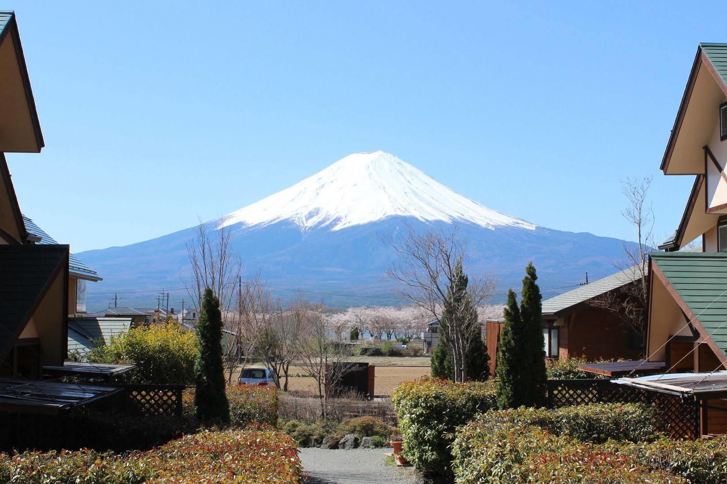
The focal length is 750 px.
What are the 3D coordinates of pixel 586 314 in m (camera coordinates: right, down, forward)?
(9.20, 2.98, 30.55)

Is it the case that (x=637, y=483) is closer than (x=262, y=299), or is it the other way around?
(x=637, y=483)

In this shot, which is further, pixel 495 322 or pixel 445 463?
pixel 495 322

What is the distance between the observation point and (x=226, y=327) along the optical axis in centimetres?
5944

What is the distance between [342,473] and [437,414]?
10.8 feet

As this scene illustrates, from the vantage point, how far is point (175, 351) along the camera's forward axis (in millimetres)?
22660

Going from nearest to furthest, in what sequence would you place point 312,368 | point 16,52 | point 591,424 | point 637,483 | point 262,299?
point 637,483
point 591,424
point 16,52
point 312,368
point 262,299

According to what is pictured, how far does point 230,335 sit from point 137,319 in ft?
14.8

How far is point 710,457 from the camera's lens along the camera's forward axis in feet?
27.7

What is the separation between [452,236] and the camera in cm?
2720

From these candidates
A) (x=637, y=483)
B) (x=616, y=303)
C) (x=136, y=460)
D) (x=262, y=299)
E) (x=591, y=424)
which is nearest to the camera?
(x=637, y=483)

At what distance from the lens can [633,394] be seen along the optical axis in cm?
1583

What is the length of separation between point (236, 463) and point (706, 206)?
13.2 m

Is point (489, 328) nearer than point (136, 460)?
No

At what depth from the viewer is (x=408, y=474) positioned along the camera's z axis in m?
16.2

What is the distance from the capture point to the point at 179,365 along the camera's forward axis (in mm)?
22647

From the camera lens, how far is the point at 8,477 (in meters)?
7.36

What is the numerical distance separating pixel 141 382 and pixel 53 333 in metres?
6.09

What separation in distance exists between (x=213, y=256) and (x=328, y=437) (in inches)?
331

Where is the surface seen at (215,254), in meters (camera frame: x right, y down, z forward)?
(-5.57, 0.48, 28.37)

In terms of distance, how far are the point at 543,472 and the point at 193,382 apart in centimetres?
1849

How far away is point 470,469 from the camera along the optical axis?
8860 millimetres

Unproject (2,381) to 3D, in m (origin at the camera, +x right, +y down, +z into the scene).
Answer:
(-6.26, 2.42, 13.09)
